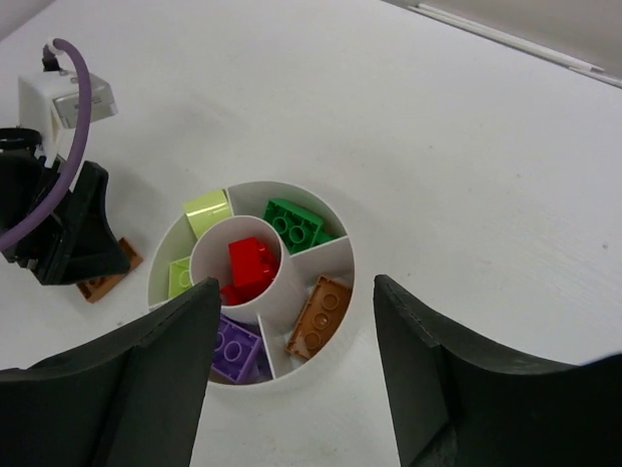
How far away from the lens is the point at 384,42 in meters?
0.473

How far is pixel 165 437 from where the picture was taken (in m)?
0.092

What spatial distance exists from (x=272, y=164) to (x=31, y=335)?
0.292 m

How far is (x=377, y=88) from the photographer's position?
44.3cm

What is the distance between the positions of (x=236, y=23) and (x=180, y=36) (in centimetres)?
8.1

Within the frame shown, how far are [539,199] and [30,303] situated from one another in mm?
504

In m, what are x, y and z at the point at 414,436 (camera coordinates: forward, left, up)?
(0.092, -0.024, -0.048)

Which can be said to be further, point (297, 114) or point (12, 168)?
point (297, 114)

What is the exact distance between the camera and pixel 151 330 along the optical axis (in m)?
0.094

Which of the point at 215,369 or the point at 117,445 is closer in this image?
the point at 117,445

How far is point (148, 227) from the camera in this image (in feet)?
1.355

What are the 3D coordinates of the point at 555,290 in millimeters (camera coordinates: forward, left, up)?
(321, -200, -46)

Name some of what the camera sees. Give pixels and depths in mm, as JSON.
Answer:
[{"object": "purple brick", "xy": [235, 346], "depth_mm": 264}, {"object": "tub", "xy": [344, 250], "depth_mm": 277}, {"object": "red brick", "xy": [253, 265], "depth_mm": 255}, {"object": "green brick", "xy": [295, 224], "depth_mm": 306}]

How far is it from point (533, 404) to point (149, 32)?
65.1cm

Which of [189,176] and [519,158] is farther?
[189,176]

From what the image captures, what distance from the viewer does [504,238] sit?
0.346 metres

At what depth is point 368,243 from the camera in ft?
1.198

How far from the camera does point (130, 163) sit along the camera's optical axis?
0.455 metres
